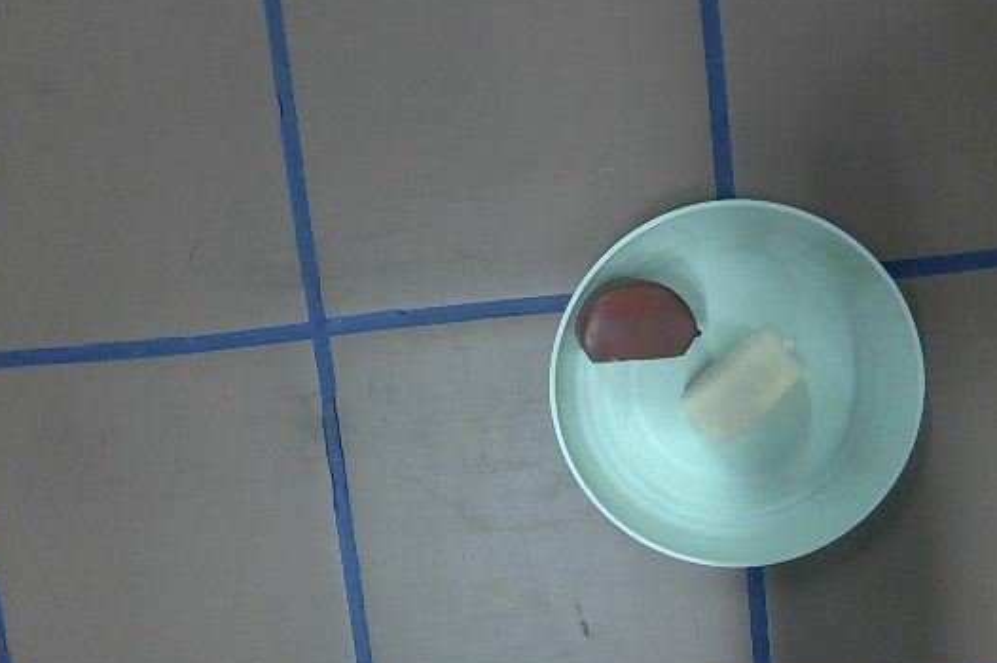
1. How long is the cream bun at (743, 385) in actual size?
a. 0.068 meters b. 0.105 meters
a.
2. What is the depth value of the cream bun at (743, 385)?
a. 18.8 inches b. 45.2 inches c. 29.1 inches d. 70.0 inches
a.
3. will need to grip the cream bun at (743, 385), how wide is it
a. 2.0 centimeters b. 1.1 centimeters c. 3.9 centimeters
c.
